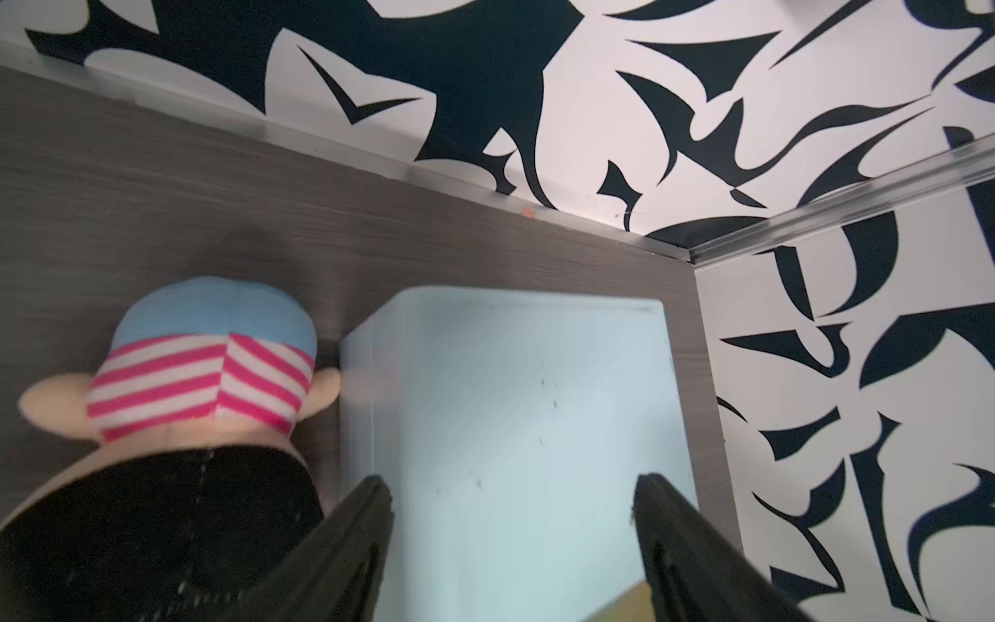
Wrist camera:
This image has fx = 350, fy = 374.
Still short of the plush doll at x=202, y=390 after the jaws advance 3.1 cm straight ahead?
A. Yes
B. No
A
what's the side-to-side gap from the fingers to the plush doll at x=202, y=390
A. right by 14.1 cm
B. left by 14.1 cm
B
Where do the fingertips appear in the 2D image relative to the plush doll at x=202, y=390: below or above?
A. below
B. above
A
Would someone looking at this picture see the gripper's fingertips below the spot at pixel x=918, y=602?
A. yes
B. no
B
